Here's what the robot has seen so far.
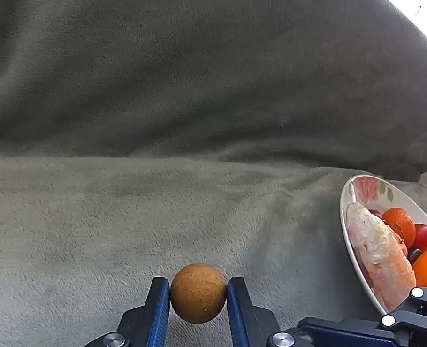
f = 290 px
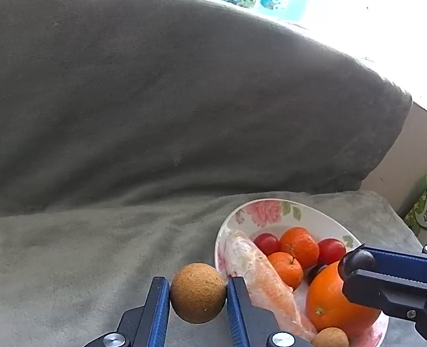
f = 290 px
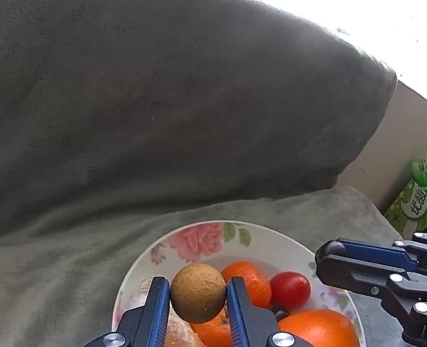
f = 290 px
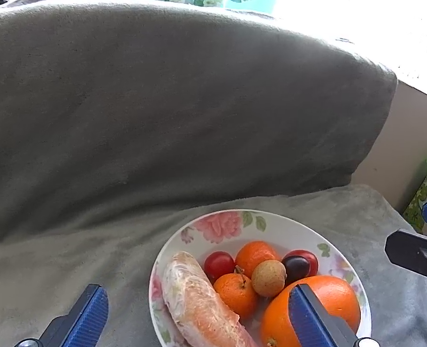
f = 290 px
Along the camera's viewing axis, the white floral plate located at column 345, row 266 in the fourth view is 234 mm out.
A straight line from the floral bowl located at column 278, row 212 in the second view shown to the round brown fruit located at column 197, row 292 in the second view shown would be 193 mm long.
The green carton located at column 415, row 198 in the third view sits 595 mm from the camera.
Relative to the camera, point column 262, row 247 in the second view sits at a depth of 243 mm.
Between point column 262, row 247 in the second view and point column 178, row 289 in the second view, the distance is 144 mm.
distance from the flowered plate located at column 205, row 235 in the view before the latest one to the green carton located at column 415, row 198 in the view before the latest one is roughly 640 mm
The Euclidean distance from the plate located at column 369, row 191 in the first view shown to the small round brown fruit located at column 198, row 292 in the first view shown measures 213 mm.
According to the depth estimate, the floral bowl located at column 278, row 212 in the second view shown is 288 mm from the camera.
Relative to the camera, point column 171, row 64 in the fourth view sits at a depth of 230 mm.
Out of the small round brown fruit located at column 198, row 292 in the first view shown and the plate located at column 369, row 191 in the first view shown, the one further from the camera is the plate.
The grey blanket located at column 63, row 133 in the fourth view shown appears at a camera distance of 218 mm.
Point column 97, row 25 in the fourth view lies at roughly 184 mm from the camera.
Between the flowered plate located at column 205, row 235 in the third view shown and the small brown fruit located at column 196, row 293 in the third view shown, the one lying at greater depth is the flowered plate.
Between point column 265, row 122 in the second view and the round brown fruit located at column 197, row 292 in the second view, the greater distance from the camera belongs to point column 265, row 122 in the second view.
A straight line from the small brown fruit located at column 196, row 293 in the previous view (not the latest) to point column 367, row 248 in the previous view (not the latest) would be 120 mm long.
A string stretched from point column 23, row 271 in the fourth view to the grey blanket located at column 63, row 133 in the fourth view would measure 120 mm.
